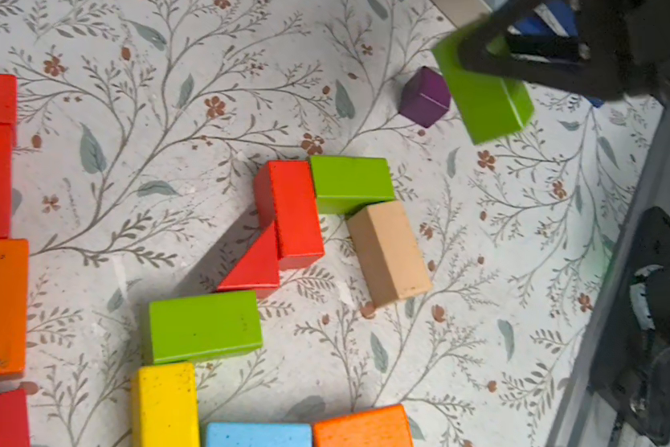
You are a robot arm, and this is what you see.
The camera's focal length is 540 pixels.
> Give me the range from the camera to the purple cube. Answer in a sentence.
I'd estimate 16.4 in.
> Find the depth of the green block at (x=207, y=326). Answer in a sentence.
Its depth is about 11.2 in.
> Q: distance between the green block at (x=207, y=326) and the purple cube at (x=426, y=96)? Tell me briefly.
Somewhere around 9.5 in.
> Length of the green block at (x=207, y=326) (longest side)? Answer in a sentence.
It measures roughly 2.3 in.
